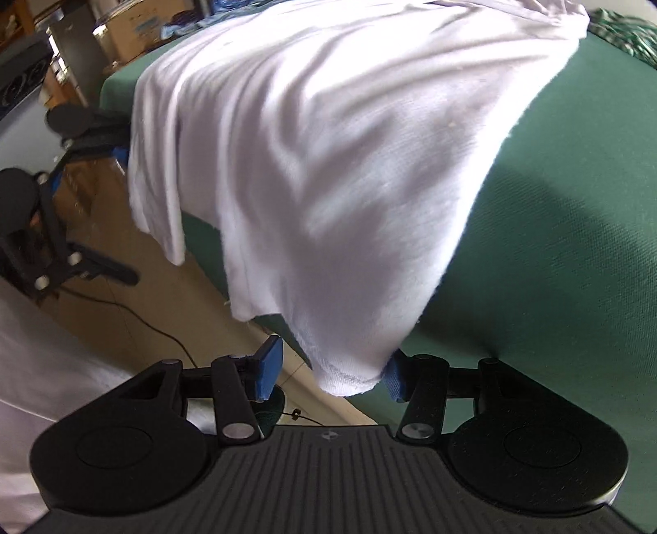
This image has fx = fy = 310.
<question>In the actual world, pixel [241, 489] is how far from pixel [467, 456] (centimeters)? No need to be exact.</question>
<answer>4</answer>
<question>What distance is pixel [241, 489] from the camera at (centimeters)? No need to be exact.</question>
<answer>4</answer>
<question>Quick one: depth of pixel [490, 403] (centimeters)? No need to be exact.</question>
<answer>6</answer>
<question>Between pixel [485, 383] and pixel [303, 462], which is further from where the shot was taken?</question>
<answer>pixel [485, 383]</answer>
